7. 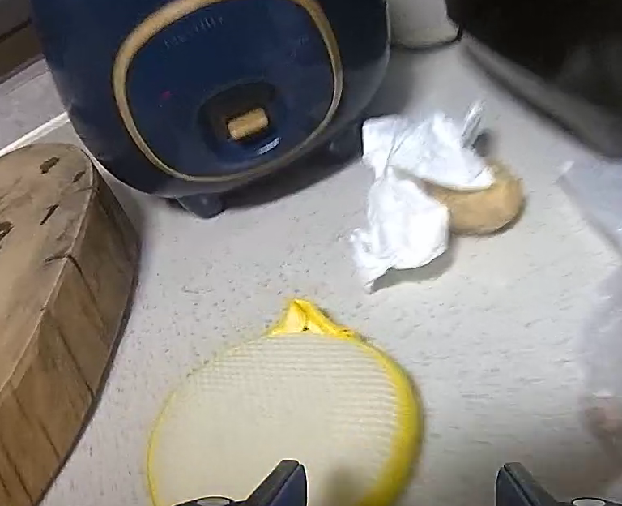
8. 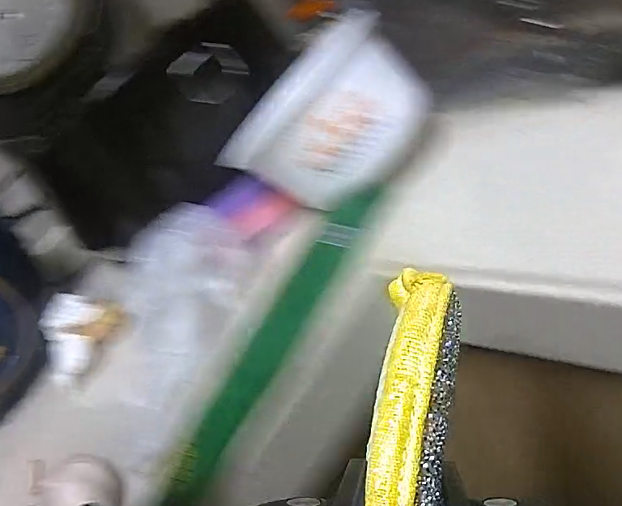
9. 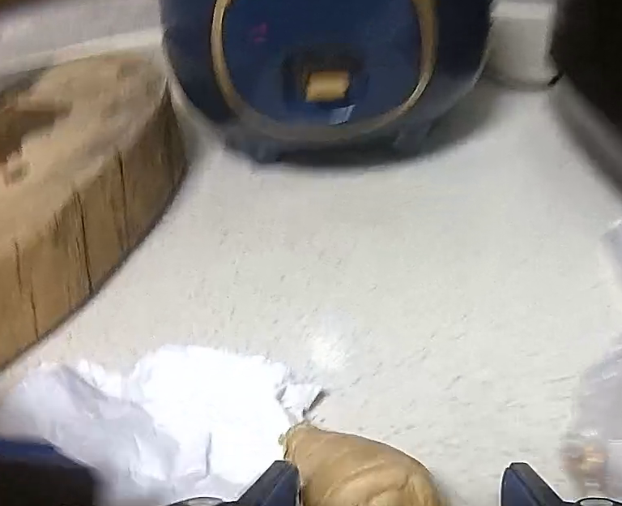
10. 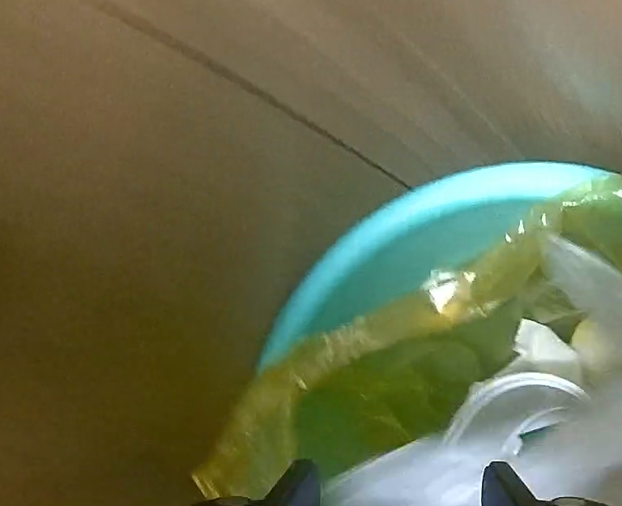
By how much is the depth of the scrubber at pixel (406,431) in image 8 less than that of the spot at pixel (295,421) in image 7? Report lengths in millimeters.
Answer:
125mm
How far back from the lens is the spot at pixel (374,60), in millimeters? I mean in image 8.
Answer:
about 376mm
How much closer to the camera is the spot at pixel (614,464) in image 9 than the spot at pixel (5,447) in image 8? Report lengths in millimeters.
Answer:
362mm
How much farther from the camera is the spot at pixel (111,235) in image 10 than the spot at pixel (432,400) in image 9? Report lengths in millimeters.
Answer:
46mm
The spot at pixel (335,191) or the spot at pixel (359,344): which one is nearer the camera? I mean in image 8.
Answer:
the spot at pixel (359,344)
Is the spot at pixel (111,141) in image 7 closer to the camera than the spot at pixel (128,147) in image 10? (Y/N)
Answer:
N
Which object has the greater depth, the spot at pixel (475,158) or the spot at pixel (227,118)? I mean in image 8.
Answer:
the spot at pixel (227,118)
